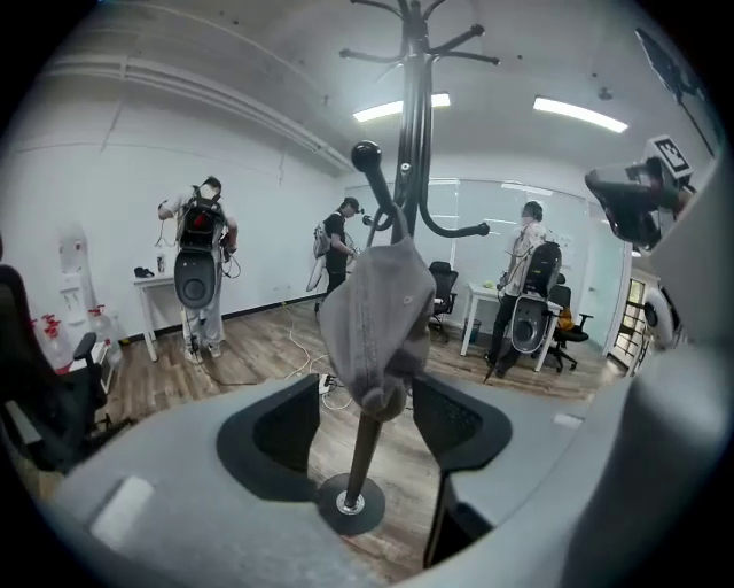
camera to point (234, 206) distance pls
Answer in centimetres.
187.5cm.
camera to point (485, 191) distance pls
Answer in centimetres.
221.2cm.
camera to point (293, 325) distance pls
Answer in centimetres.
222.5cm.
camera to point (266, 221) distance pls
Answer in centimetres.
234.6cm.
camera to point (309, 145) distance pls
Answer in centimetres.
225.9cm.
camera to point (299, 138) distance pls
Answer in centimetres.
205.9cm.
